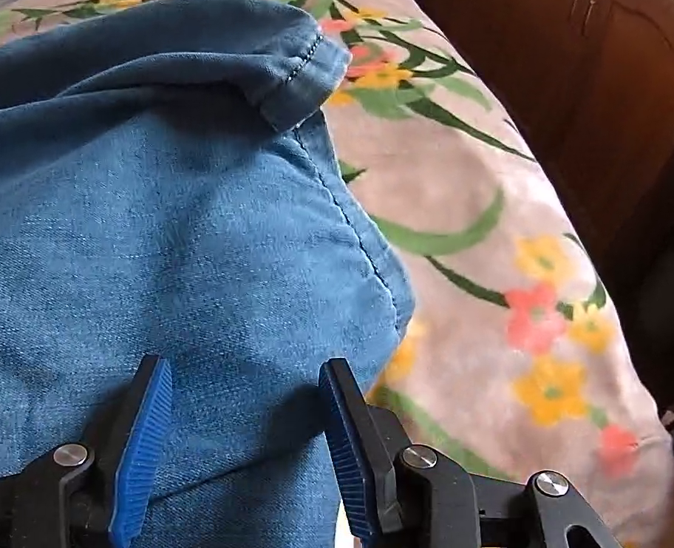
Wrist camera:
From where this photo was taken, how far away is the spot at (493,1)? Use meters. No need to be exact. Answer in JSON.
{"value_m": 1.27}
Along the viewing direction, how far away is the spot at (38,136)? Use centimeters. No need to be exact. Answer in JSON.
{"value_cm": 14}
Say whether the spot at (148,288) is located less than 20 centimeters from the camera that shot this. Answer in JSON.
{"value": true}
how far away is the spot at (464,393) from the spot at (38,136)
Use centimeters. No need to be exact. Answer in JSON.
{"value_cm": 32}
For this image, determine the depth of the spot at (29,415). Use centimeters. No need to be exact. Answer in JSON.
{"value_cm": 10}
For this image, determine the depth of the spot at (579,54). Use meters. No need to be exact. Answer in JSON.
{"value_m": 1.00}
